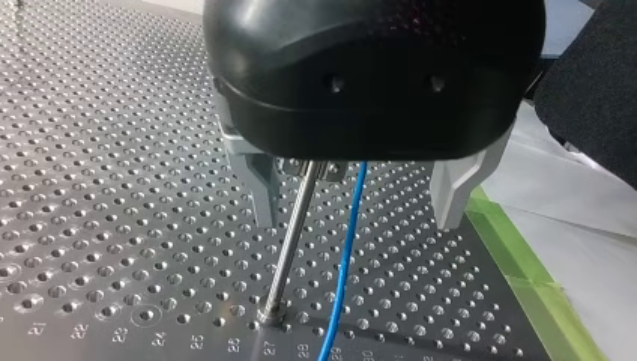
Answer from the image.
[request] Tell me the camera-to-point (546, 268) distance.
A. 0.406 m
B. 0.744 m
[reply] A
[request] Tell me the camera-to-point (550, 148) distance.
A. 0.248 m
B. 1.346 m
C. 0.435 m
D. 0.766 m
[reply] D
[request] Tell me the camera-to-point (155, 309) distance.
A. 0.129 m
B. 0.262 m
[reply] B
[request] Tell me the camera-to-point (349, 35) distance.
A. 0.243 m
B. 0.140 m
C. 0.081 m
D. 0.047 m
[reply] C
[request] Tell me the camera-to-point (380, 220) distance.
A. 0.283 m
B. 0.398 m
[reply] B
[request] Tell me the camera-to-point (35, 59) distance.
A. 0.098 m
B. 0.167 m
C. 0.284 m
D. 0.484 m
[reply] D
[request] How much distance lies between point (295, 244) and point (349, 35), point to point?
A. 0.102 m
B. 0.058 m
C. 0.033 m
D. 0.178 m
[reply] D
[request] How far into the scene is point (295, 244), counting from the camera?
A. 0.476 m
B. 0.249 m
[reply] B
